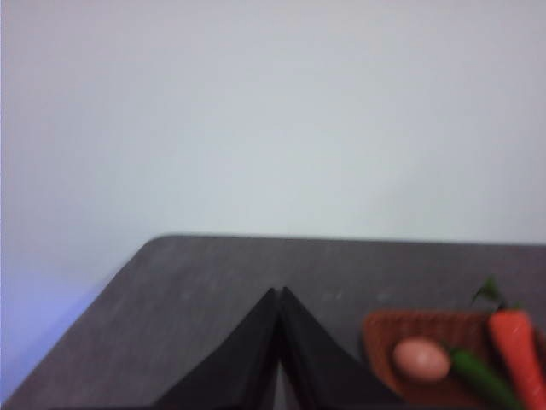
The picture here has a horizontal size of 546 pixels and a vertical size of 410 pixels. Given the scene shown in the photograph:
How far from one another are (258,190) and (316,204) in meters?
0.118

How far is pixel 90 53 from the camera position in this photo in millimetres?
678

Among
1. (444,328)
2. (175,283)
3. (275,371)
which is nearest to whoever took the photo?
(275,371)

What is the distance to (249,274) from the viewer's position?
0.669m

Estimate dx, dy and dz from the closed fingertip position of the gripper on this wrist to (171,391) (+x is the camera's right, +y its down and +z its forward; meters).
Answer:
(-0.021, 0.004, -0.052)

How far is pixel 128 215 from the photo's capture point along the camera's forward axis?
0.783 metres

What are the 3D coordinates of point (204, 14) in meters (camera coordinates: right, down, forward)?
(-0.126, -0.321, 0.655)

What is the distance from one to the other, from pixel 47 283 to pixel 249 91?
1.969ft

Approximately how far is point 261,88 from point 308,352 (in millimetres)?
657

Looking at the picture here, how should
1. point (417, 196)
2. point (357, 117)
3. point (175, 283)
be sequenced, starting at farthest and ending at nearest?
point (417, 196), point (357, 117), point (175, 283)

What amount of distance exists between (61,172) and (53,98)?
5.52 inches

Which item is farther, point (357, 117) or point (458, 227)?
point (458, 227)

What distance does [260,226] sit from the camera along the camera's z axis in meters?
0.783

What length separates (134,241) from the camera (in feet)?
2.627

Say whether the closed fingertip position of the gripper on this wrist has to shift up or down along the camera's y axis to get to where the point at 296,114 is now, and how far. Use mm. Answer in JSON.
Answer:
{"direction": "up", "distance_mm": 195}

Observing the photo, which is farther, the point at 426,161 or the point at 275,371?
the point at 426,161

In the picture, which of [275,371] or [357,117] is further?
[357,117]

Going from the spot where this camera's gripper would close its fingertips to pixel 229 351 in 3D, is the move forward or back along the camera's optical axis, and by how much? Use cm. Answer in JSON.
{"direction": "back", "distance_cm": 3.9}

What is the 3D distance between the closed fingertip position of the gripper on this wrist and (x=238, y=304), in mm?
485

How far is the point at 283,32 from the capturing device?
0.661 m

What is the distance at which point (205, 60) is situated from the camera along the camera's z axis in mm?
679

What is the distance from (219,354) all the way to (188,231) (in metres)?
0.728

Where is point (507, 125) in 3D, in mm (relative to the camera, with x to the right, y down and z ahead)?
(410, -145, 702)

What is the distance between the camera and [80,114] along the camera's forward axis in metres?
0.715

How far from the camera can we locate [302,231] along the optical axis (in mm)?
784

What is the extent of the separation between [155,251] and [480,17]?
70.8 centimetres

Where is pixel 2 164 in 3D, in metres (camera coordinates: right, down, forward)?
(-0.535, -0.080, 0.752)
